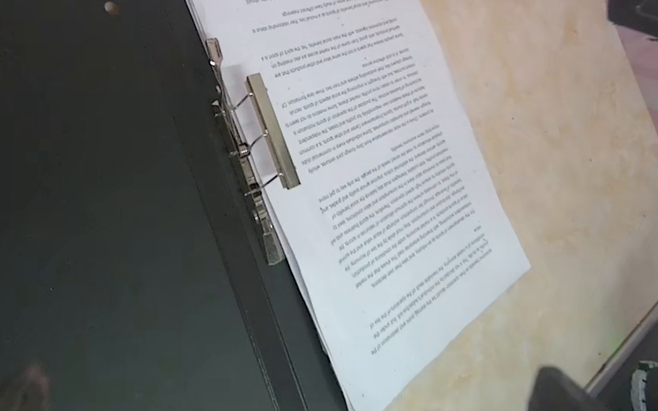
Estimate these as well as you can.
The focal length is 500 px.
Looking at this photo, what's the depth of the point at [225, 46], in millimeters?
307 mm.
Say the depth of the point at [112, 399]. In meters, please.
0.250 m.
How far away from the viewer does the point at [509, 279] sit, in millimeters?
446 mm.
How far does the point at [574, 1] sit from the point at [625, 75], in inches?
4.5 in.
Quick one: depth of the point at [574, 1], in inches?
24.1 in.
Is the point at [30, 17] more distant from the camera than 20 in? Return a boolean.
False
